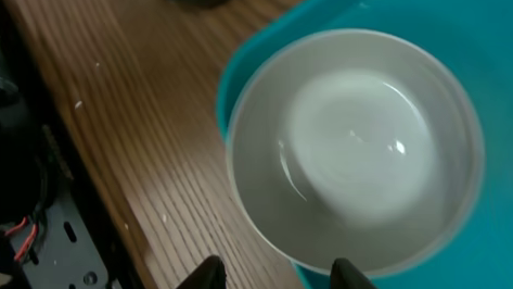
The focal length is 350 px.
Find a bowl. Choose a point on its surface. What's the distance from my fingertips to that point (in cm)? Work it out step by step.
Where the fingertips would meet: at (275, 276), depth ≈ 9.5 cm
Bowl: at (357, 141), depth ≈ 21.1 cm
Forward = object depth - fingertip depth = 21.1 - 9.5 = 11.6 cm
Right of the fingertips ≈ 4.9 cm
Down from the fingertips ≈ -3.8 cm
Total distance = sqrt(forward^2 + right^2 + down^2) = sqrt(11.6^2 + 4.9^2 + (-3.8)^2) = 13.2 cm
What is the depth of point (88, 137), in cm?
26.4
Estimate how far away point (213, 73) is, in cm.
23.5
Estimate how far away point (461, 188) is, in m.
0.169
